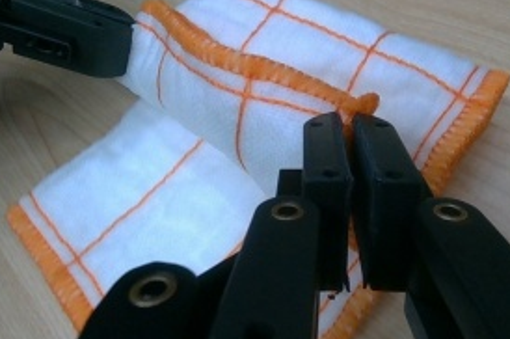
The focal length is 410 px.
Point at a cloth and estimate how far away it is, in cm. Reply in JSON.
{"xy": [248, 56], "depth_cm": 11.1}
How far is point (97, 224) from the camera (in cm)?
15.9
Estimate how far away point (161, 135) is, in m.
0.178
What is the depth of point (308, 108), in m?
0.099
